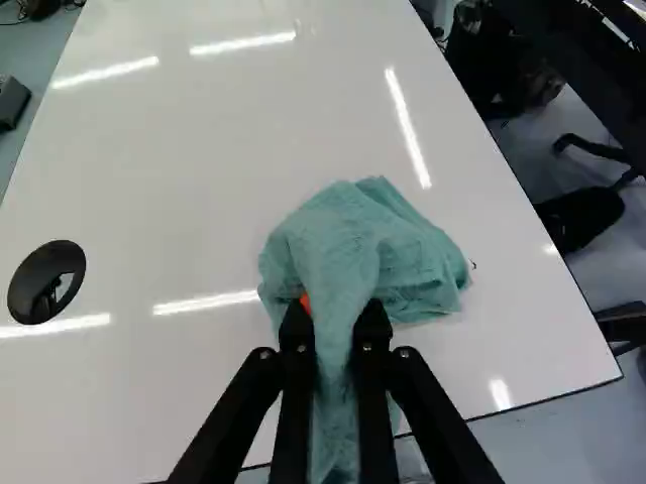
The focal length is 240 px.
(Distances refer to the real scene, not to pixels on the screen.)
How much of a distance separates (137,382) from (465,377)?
0.269 meters

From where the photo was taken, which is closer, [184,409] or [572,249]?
[184,409]

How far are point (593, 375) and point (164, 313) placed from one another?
14.41 inches

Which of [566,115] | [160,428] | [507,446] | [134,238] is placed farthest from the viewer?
[566,115]

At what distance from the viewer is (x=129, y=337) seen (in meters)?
0.211

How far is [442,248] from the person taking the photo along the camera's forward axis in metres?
0.186

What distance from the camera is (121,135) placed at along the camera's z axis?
29.6 cm

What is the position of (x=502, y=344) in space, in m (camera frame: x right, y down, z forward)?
(0.139, 0.077, 0.198)

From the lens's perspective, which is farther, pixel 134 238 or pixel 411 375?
pixel 134 238

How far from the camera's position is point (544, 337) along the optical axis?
19.9cm

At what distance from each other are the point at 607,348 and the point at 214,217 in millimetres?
376

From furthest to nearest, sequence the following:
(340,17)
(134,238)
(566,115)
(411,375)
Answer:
(566,115) → (340,17) → (134,238) → (411,375)

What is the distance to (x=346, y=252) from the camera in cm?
14.1

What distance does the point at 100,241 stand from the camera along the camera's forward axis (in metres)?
0.246

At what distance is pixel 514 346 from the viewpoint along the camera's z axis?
197 mm

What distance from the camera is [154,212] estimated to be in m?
0.256

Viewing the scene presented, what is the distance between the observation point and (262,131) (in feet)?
0.959

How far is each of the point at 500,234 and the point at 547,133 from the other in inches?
59.91

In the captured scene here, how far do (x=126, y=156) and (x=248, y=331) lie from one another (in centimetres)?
26.4

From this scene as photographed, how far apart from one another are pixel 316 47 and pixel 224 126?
188 millimetres

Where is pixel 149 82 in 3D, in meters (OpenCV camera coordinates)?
(-0.259, -0.239, 0.331)

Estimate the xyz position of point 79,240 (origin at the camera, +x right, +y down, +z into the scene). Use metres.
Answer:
(-0.268, -0.012, 0.247)
